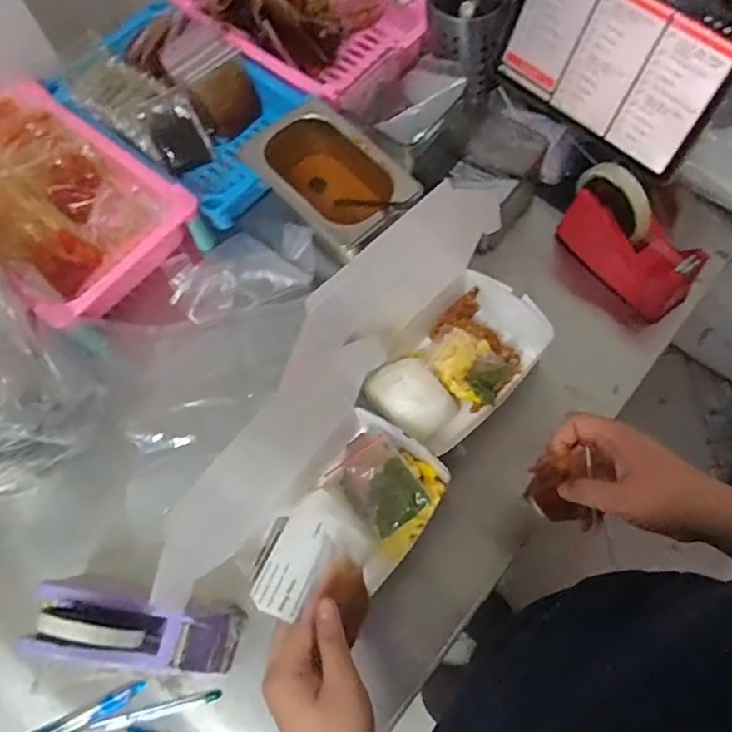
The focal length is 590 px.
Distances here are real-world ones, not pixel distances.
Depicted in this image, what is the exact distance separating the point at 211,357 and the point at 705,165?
60.0cm

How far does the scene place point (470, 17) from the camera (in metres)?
0.66

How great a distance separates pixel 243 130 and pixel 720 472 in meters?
1.30

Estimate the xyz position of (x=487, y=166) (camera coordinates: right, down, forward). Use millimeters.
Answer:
(151, -239, 734)

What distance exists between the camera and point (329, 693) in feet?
1.16

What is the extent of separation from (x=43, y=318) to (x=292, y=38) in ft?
1.45

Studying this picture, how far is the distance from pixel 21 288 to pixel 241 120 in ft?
1.07

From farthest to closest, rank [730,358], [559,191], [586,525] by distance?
[730,358]
[559,191]
[586,525]

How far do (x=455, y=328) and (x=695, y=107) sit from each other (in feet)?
1.04

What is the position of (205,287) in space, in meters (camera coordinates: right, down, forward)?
(-0.172, -0.083, 0.685)

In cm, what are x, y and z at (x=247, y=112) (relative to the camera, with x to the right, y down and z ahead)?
(-14.2, -31.2, 79.0)

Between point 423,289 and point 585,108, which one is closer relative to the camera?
point 423,289

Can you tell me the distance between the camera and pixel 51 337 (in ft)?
2.08

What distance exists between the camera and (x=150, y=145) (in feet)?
2.52

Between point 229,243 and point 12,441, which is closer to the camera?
point 12,441

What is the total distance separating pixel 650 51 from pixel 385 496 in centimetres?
51.6

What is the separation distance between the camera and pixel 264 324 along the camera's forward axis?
673 mm

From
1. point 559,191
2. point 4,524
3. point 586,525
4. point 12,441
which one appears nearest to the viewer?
point 586,525

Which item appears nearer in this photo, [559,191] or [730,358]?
[559,191]

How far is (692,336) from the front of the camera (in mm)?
1350

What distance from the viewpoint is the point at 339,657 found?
1.202 feet

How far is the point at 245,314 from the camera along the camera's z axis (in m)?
0.68

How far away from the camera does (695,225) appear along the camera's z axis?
0.70 meters
